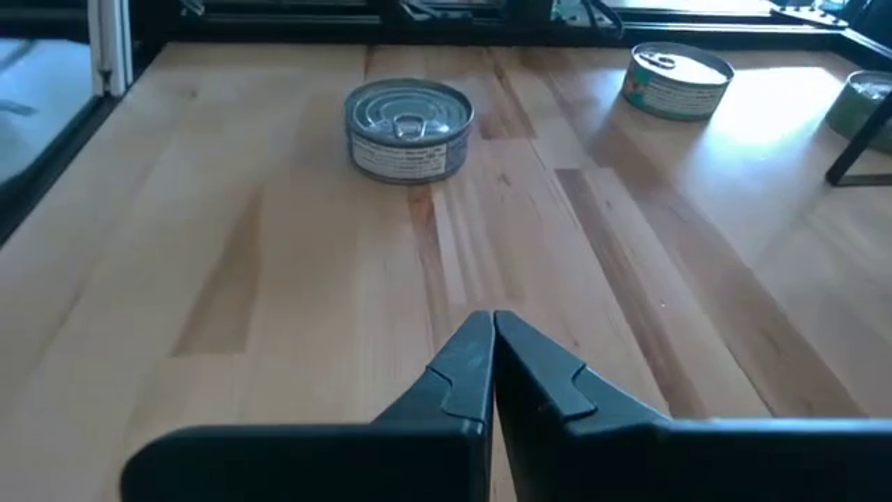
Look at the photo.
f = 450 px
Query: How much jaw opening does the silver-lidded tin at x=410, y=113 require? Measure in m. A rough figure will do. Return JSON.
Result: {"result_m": 0.08}
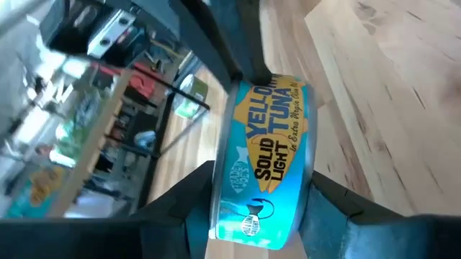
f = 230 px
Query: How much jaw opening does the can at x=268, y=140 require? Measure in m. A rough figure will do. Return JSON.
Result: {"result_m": 0.03}
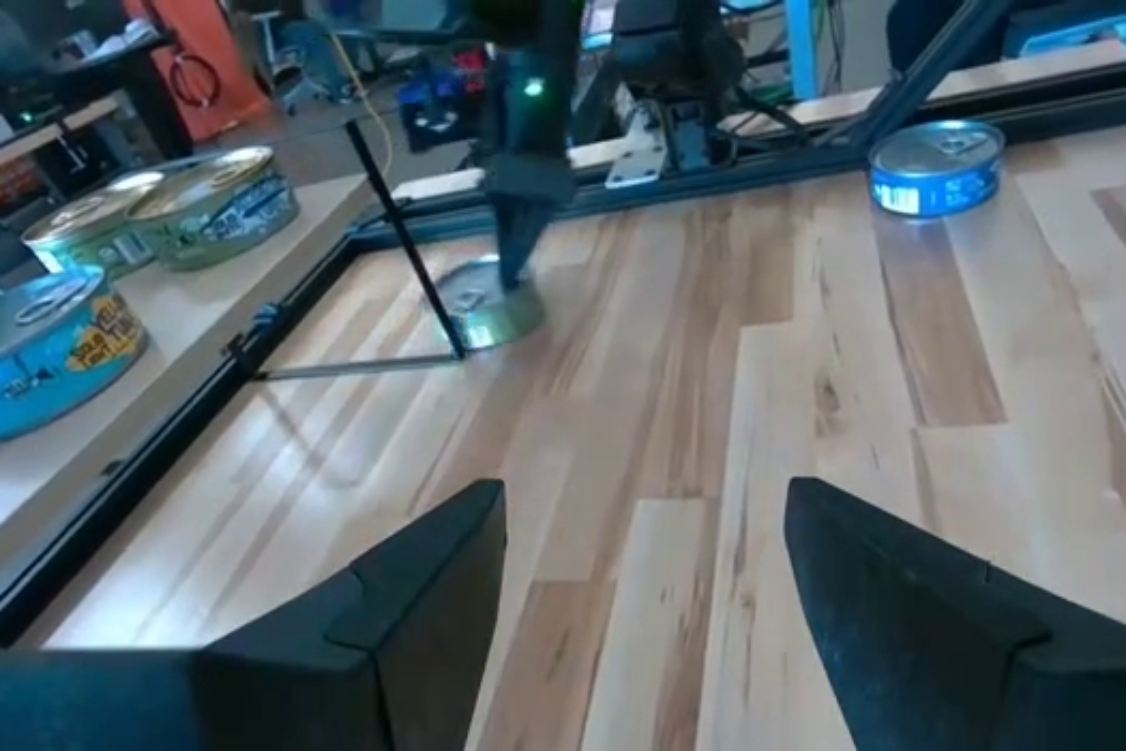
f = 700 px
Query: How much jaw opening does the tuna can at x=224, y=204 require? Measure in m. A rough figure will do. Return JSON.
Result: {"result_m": 0.08}
